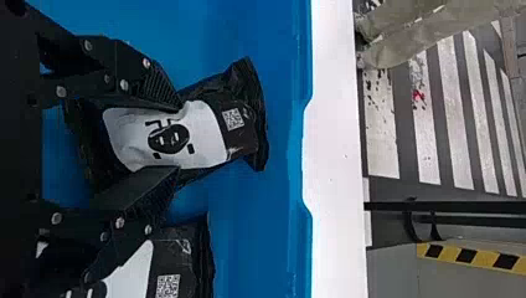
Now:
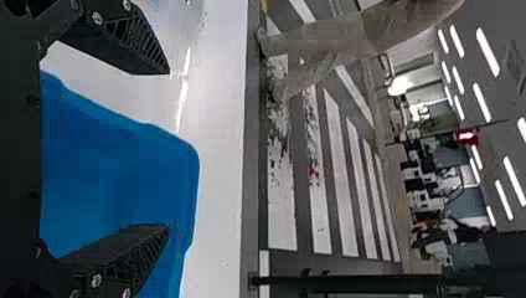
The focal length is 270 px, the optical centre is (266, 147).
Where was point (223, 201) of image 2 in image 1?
[338, 79]
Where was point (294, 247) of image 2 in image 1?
[396, 175]
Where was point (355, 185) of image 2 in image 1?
[471, 108]
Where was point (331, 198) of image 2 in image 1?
[440, 123]
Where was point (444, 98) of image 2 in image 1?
out of view
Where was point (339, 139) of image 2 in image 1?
[451, 53]
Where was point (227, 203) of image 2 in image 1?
[342, 82]
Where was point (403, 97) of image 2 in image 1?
out of view
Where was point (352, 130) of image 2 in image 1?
[470, 43]
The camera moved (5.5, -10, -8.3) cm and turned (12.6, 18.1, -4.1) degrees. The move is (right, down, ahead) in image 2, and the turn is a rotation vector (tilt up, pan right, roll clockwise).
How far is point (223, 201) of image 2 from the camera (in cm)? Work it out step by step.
Same point in image 1: (338, 79)
Lens distortion: small
Without the rotation = (338, 79) rotated by (-12.6, -18.1, 4.1) degrees = (252, 143)
Disparity in y = 143 - 201 = -58 px
Pixels from centre = 143 - 147 = -4 px
Depth = (focal length * move down - pixels from centre * move ahead) / disparity = (270 * (-10) - (-4) * (-8.3)) / (-58) = (-2700 - 33.2) / (-58) = -2733.2 / (-58) = 47.1 cm
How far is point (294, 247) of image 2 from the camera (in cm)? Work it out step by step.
Same point in image 1: (396, 175)
Lens distortion: small
Without the rotation = (396, 175) rotated by (-12.6, -18.1, 4.1) degrees = (301, 238)
Disparity in y = 238 - 247 = -9 px, too small to triangulate
Estimated depth ≈ 216.4 cm
